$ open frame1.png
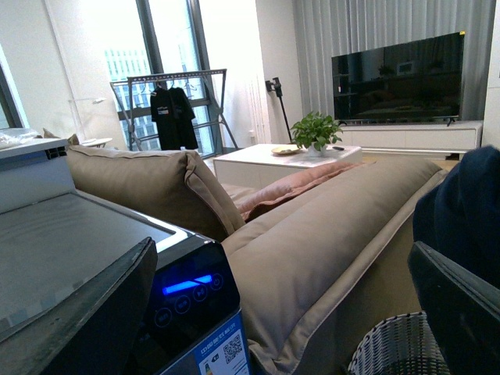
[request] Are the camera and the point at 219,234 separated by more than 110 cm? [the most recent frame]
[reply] No
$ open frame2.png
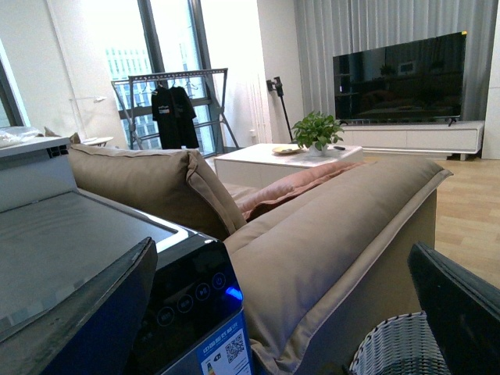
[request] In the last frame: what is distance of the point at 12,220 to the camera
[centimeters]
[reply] 54.6 cm
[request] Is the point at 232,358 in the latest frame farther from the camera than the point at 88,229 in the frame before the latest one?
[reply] No
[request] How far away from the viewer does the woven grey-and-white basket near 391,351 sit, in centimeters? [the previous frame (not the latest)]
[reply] 79.6 cm
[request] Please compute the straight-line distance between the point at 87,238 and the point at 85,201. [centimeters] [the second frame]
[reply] 21.2 cm
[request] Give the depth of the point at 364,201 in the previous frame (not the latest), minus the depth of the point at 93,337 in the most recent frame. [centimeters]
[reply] 69.8 cm
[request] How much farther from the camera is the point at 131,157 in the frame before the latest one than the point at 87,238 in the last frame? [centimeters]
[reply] 43.7 cm
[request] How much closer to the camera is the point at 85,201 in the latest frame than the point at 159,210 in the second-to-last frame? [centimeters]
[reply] 15.8 cm
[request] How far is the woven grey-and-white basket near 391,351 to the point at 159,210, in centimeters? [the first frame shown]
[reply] 69.0 cm
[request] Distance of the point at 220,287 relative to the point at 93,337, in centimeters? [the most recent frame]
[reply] 28.8 cm
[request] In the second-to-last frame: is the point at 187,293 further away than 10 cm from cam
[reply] Yes
